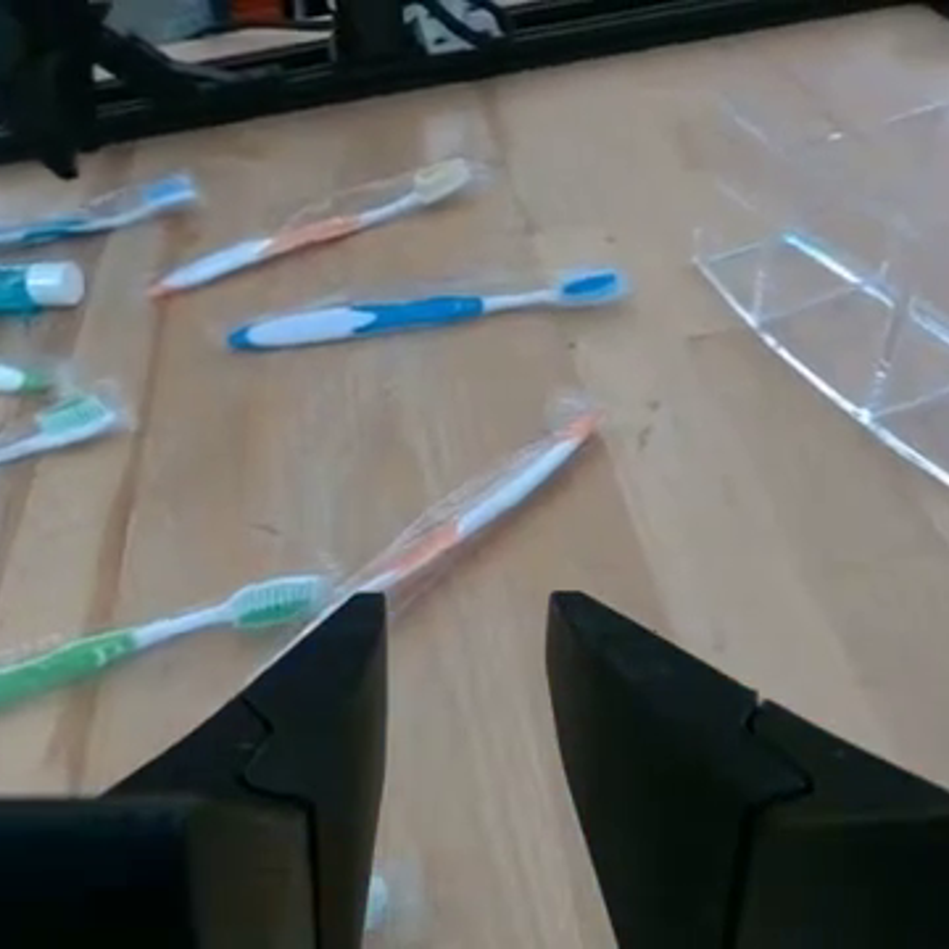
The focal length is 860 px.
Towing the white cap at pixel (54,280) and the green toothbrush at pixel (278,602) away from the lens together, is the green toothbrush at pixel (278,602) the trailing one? yes
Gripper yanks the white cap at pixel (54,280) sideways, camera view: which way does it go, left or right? right
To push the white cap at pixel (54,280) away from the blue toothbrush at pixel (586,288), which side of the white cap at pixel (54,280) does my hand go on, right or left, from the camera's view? right
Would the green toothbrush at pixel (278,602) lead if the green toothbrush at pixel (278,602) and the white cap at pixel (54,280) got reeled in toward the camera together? yes
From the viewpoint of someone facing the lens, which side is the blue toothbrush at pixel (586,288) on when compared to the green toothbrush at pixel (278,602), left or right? left
